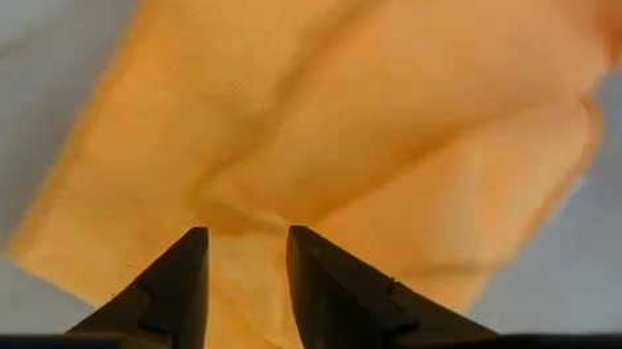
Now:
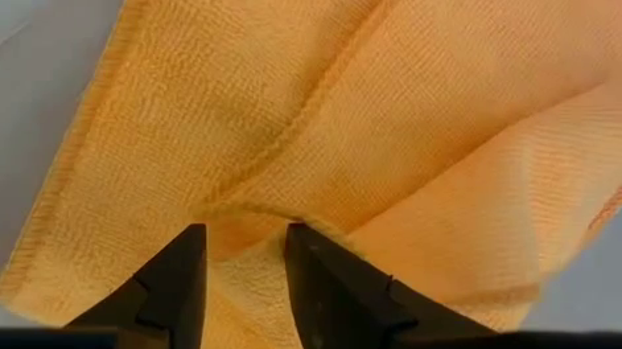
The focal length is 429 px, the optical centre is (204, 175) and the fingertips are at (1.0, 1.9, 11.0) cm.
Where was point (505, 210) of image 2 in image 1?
[460, 203]
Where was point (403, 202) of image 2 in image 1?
[369, 196]
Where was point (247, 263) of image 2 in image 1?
[234, 237]
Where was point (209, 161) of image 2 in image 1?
[201, 146]
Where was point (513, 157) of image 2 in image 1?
[466, 159]
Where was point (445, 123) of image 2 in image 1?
[410, 130]
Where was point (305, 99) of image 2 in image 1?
[286, 98]
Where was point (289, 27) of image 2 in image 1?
[280, 35]
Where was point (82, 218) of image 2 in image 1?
[88, 189]
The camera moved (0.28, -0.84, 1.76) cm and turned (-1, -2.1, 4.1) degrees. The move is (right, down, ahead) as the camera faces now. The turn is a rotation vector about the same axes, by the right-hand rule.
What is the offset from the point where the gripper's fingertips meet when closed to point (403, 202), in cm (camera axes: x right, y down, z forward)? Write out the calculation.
Match in image 1: (369, 196)
Lens distortion: small
With the camera's turn undone = (369, 196) rotated by (1, 2.1, -4.1) degrees = (388, 176)
Parallax in y = 176 - 202 = -26 px
Pixels from centre = 176 - 175 = 1 px
Depth = (focal length * move down - pixels from centre * move ahead) / parallax = (429 * (-0.84) - 1 * 1.76) / (-26) = (-360.36 - 1.76) / (-26) = -362.12 / (-26) = 13.9 cm
Right of the camera = (x - centre x) * depth / focal length = (403 - 204) * 13.9 / 429 = 6.4 cm
Down from the camera = (y - centre y) * depth / focal length = (202 - 175) * 13.9 / 429 = 0.9 cm
Offset = (right, down, depth) - fingertips = (6.4, 0.9, 13.9) - (1.0, 1.9, 11.0) = (5.4, -1.0, 2.9) cm
Between the fingers? no
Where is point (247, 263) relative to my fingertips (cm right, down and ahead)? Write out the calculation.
Match in image 1: (234, 237)
Lens distortion: small
With the camera's turn undone = (234, 237) rotated by (1, 2.1, -4.1) degrees = (254, 227)
Parallax in y = 227 - 263 = -36 px
Pixels from centre = 227 - 175 = 52 px
Depth = (focal length * move down - pixels from centre * move ahead) / parallax = (429 * (-0.84) - 52 * 1.76) / (-36) = (-360.36 - 91.52) / (-36) = -451.88 / (-36) = 12.6 cm
Right of the camera = (x - centre x) * depth / focal length = (247 - 204) * 12.6 / 429 = 1.3 cm
Down from the camera = (y - centre y) * depth / focal length = (263 - 175) * 12.6 / 429 = 2.6 cm
Offset = (right, down, depth) - fingertips = (1.3, 2.6, 12.6) - (1.0, 1.9, 11.0) = (0.3, 0.7, 1.6) cm
Between the fingers? maybe
